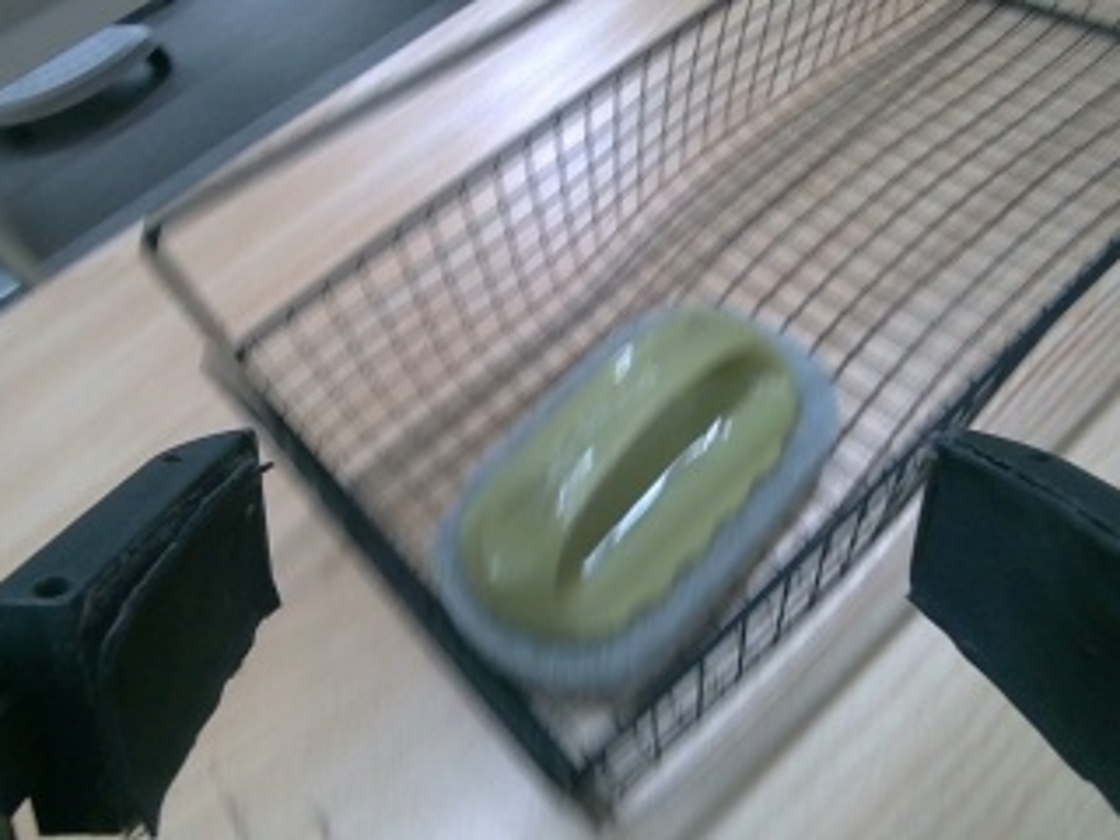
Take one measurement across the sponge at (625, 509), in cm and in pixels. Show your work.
Actual span: about 12.9 cm
Edge pixels: (482, 653), (791, 344)
Span in the image = sqrt((791 - 482)^2 + (653 - 344)^2) = 437 px
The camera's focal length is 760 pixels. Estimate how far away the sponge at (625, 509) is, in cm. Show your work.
Distance = focal length * actual span / span in the image = 760 * 12.9 / 437 = 22.4 cm
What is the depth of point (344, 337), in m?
0.308
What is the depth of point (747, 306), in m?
0.275
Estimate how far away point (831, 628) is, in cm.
21.3
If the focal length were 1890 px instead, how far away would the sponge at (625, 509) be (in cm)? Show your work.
Distance = focal length * actual span / span in the image = 1890 * 12.9 / 437 = 55.8 cm
